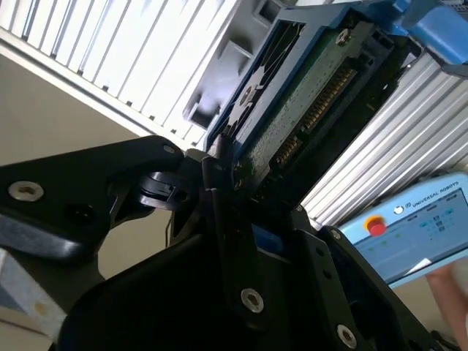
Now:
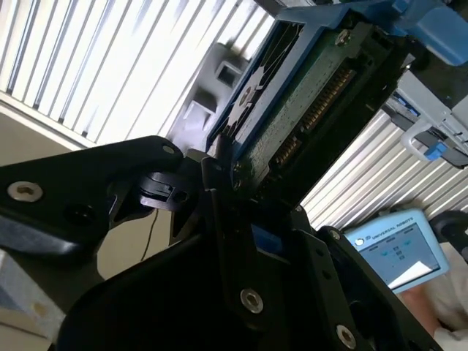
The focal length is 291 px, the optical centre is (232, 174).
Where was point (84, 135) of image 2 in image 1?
[105, 89]
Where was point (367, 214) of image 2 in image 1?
[406, 181]
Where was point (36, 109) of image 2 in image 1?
[53, 58]
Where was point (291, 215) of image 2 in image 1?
on the gripper
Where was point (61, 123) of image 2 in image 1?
[80, 75]
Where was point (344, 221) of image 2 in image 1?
[378, 190]
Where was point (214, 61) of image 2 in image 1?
[252, 1]
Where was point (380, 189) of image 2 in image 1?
[422, 151]
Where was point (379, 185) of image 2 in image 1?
[422, 146]
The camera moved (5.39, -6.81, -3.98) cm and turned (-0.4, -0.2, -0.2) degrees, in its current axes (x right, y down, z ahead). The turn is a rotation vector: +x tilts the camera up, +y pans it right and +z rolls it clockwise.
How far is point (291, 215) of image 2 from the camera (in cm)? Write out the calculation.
Match in image 1: it moves with the camera, so can't triangulate
Depth by eye: about 11.9 cm
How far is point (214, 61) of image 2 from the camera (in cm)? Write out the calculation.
Match in image 1: (252, 1)
Lens distortion: small
With the camera's turn undone = (252, 1) rotated by (0.4, 0.2, 0.2) degrees = (254, -2)
Shift in y = -2 - 61 = -63 px
Pixels from centre = -2 - 174 = -176 px
Depth = (focal length * move down - pixels from centre * move ahead) / shift = (291 * (-6.81) - (-176) * (-3.98)) / (-63) = (-1981.71 - 700.48) / (-63) = -2682.19 / (-63) = 42.6 cm
